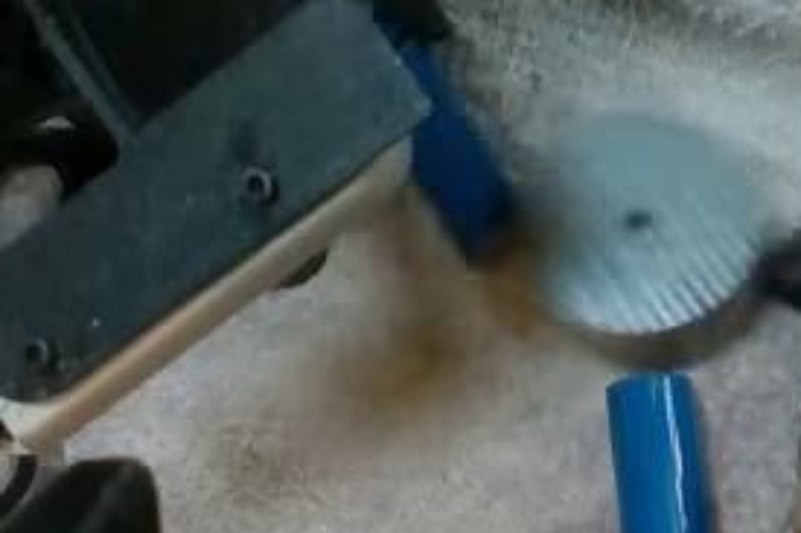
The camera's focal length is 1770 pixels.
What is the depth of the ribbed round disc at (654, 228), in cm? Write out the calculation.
Actual size ≈ 4.8 cm
Edge pixels: (543, 228), (767, 228)
Apparent size = 767 − 543 = 224 px
Distance = focal length × actual size ÷ apparent size = 1770 × 4.8 ÷ 224 = 37.9 cm
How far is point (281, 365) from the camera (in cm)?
39.3
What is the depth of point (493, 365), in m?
0.383
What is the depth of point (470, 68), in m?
0.415
